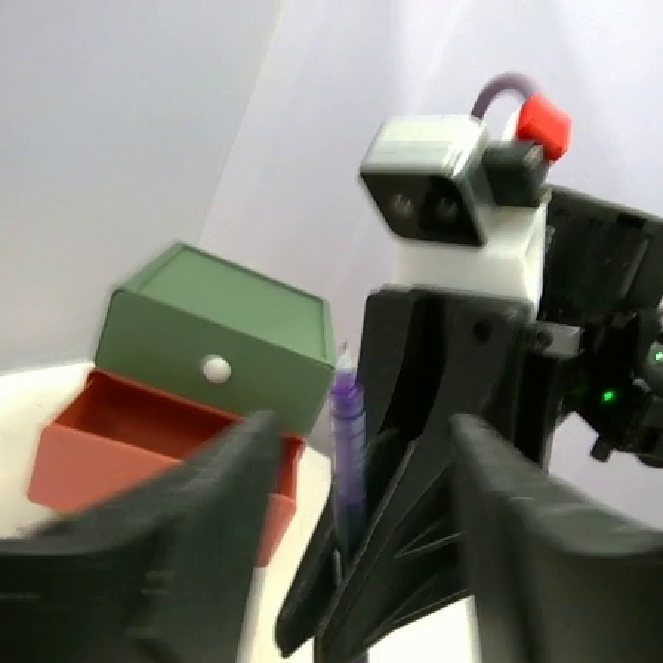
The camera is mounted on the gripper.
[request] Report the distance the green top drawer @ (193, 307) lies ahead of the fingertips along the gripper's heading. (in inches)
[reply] 9.8 in
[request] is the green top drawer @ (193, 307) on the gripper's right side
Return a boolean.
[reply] false
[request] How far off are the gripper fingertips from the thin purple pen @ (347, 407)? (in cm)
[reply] 1.1 cm
